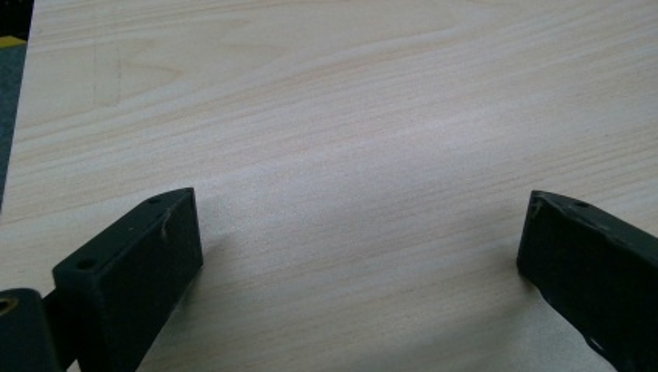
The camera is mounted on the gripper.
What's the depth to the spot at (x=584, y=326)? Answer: Looks like 0.07 m.
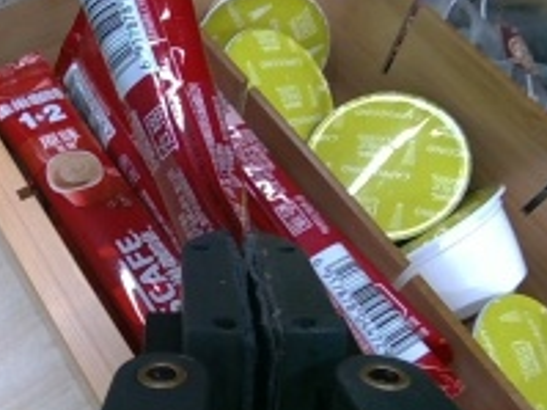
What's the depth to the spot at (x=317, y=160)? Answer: Looks like 0.17 m.
